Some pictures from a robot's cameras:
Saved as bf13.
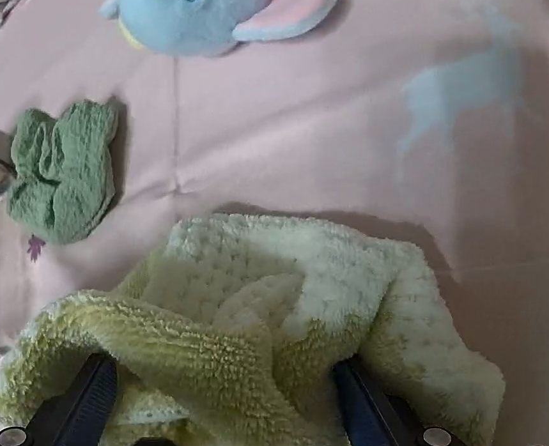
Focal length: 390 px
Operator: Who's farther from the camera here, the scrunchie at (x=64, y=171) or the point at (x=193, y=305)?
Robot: The scrunchie at (x=64, y=171) is further.
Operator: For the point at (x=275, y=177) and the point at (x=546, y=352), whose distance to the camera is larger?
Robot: That's the point at (x=275, y=177).
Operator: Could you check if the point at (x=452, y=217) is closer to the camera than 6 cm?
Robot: no
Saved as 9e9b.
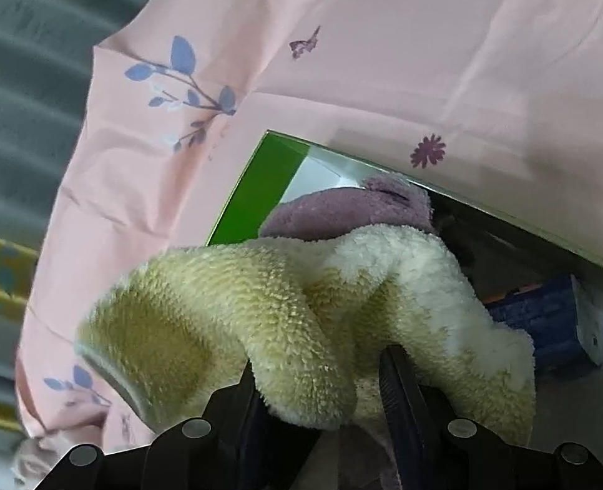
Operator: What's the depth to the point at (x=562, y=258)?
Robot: I'd estimate 9.5 cm.
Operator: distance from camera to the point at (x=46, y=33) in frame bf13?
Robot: About 29.3 cm from the camera.
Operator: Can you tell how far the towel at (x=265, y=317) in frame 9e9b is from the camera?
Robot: 9.5 cm.
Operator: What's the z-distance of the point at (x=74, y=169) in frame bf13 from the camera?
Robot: Around 18.8 cm.
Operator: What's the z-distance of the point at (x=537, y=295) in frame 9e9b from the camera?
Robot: I'd estimate 10.4 cm.
